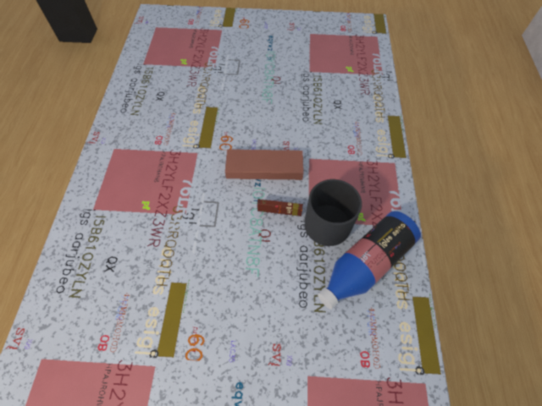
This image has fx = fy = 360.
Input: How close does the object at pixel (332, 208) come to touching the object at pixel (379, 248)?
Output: 0.021 m
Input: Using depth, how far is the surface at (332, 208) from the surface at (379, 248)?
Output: 0.135 m
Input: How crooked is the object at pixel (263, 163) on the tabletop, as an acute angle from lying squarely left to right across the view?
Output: 1°
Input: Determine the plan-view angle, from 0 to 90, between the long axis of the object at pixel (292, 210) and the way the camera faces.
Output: 83°
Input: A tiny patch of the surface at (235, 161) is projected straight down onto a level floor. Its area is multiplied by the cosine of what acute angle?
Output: 0°
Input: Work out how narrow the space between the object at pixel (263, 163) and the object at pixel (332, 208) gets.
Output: 0.062 m
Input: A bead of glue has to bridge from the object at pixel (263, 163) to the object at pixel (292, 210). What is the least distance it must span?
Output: 0.060 m
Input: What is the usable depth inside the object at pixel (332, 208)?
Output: 0.082 m
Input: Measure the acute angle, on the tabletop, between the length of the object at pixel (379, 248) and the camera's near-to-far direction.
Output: 48°
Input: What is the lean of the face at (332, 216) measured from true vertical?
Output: 90°
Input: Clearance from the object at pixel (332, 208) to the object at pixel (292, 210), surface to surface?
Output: 0.007 m
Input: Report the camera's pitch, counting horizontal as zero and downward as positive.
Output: 60°
